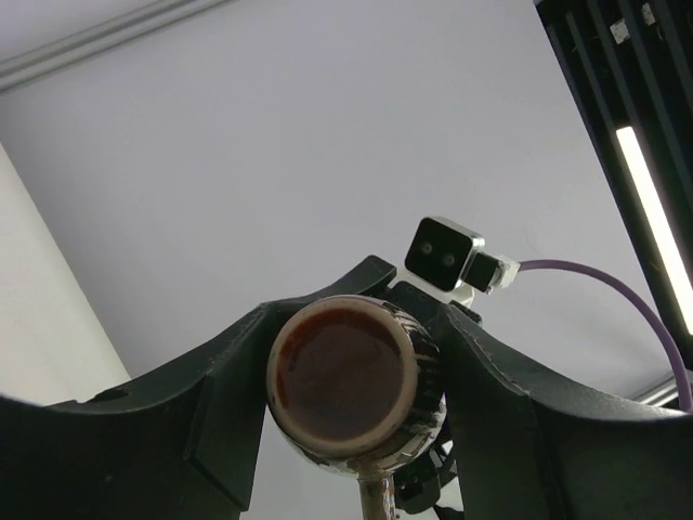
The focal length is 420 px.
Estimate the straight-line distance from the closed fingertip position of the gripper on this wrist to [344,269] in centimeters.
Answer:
60.8

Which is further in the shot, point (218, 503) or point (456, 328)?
point (456, 328)

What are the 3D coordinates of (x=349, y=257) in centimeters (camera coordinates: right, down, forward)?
(-0.5, -0.6, 75.7)

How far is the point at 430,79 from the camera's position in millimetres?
755

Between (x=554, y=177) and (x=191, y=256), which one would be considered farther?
(x=554, y=177)

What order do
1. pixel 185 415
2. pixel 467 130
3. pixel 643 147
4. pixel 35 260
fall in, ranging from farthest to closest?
pixel 643 147, pixel 467 130, pixel 35 260, pixel 185 415

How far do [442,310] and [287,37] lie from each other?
720 millimetres

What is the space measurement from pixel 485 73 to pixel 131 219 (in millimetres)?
674

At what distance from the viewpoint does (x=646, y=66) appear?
1.761 metres

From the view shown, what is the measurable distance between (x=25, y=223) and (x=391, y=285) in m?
0.556

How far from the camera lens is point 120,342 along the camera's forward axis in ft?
2.320

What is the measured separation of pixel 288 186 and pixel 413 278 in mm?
476

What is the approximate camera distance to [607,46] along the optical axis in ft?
6.157

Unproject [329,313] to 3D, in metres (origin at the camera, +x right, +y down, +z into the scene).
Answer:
(-0.006, 0.015, 0.118)

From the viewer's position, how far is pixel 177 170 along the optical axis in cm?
70.8

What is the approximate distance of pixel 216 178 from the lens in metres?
0.718

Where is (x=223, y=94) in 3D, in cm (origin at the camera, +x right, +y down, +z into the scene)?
(-21.7, -28.0, 71.1)

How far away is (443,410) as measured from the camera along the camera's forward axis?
119 millimetres

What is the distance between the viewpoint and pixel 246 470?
10.5 cm

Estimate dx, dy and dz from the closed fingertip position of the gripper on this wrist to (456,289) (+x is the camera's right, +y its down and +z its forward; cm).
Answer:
(6.9, 0.0, 13.6)

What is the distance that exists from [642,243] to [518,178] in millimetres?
1681

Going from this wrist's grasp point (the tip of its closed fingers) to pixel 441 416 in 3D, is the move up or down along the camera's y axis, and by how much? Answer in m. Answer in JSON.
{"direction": "down", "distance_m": 0.025}

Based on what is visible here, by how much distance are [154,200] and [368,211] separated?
365 mm

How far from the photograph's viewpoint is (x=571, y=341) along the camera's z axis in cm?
81.7

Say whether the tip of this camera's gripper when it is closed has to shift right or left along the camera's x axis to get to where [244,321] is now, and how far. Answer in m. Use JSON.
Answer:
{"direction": "left", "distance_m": 0.033}

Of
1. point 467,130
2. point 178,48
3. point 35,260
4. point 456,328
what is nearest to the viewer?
point 456,328
